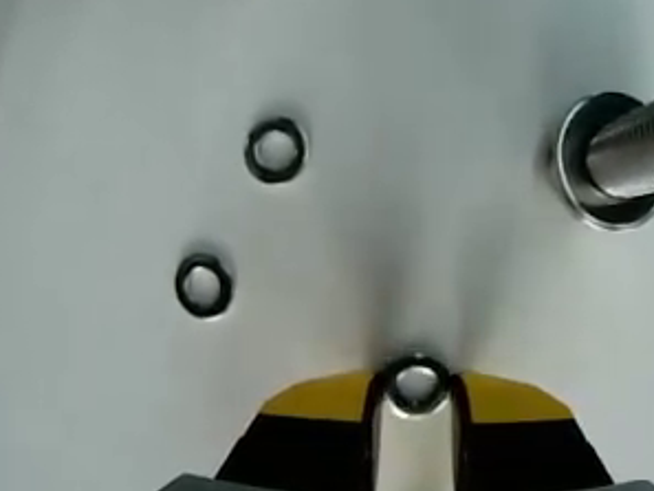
the washer near <419, 388> distance from pixel <27, 293>	139 mm.
depth reading for pixel <393, 285>	128 mm.
the washer near <419, 388> depth estimate	126 mm.
pixel <122, 86> depth value	140 mm.
